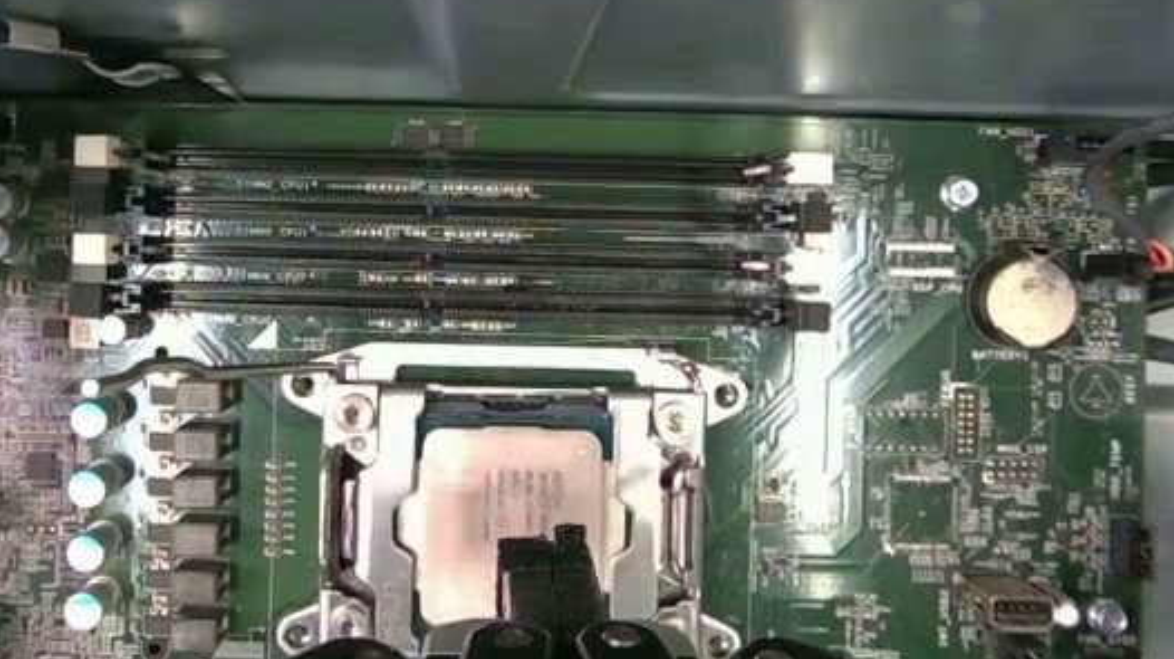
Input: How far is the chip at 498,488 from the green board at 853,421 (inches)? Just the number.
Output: 3.2
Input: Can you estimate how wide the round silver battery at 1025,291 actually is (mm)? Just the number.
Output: 24
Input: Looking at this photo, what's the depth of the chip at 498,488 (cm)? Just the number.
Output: 18.9
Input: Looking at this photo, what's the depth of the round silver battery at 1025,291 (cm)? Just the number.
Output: 19.3
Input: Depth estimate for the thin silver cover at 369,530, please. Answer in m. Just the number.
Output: 0.190
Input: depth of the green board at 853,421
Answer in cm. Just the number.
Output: 19.8
